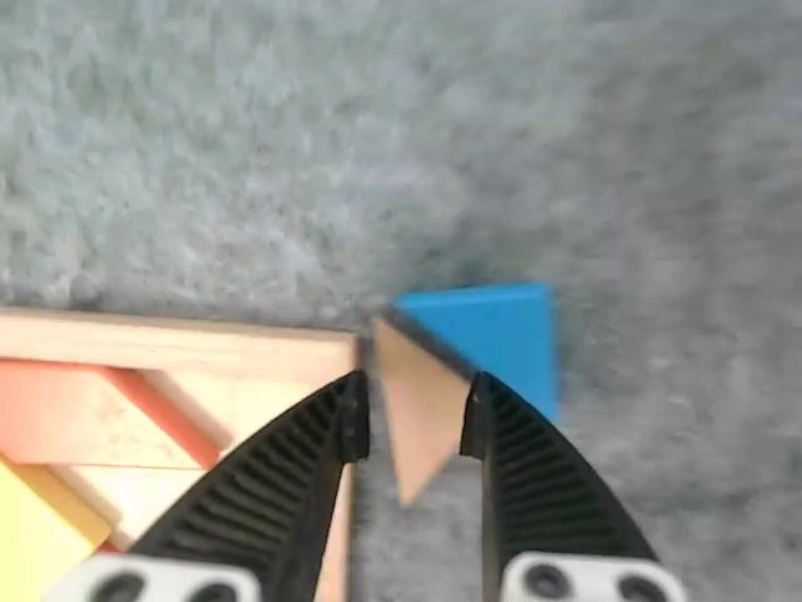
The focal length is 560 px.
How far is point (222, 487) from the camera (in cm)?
8.9
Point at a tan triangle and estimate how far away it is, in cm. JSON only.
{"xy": [424, 391], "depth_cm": 14.0}
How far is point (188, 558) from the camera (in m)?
0.076
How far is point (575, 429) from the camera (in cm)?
14.4
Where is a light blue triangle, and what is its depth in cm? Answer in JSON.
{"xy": [496, 325], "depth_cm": 13.1}
